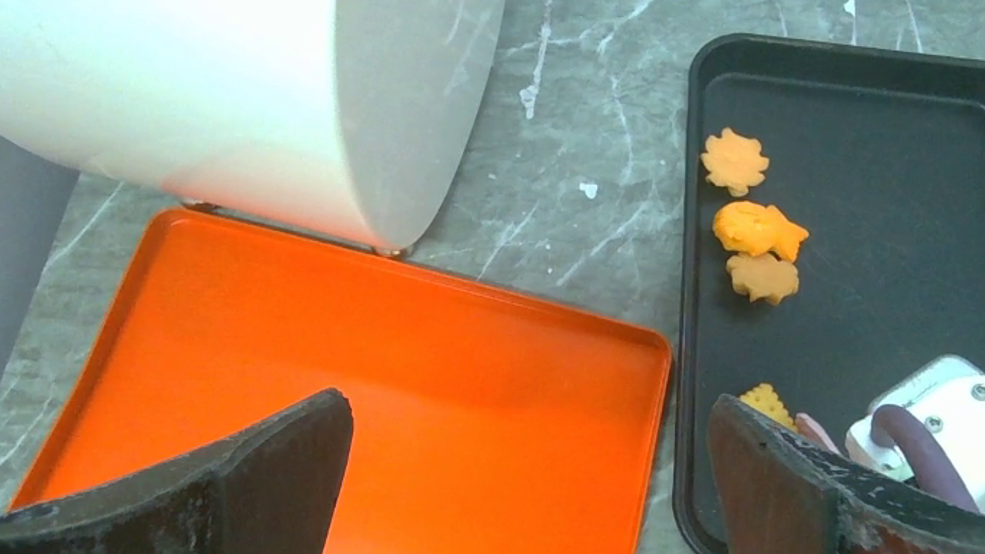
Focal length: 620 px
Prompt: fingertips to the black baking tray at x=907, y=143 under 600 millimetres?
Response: yes

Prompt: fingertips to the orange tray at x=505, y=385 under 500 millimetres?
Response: yes

